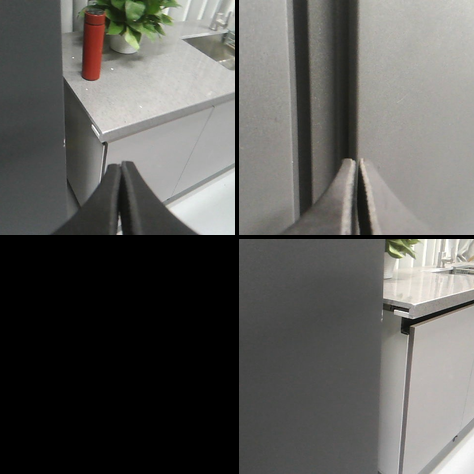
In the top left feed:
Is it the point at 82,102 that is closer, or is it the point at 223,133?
the point at 82,102

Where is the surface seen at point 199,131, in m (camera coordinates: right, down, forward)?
(0.336, 0.055, 0.982)

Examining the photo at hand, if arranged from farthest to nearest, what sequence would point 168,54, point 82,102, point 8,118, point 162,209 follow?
point 168,54, point 82,102, point 8,118, point 162,209

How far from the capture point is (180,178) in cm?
117.4

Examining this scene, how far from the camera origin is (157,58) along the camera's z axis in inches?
41.91

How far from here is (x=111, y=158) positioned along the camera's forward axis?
772 millimetres

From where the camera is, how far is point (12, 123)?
1.513 ft

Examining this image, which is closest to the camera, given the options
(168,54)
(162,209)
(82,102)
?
(162,209)

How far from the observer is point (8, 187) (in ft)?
1.81

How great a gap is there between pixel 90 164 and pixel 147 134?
0.23m

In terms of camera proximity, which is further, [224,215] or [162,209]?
[224,215]

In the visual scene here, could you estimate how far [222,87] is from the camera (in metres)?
0.93

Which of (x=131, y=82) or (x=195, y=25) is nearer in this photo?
(x=131, y=82)

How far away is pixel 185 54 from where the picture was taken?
112.5cm

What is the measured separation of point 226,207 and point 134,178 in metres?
1.57

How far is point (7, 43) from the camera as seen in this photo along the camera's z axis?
37.2 centimetres

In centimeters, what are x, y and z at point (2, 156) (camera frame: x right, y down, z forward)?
(-23.4, 7.9, 49.7)

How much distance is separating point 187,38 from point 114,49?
47.6cm

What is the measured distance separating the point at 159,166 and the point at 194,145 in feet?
0.63

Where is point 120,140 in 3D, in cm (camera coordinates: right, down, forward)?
(1.0, 7.1, 73.5)

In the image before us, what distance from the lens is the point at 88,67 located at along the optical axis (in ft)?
2.62

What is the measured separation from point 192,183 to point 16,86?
1.14 metres

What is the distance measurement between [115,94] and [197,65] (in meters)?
0.45
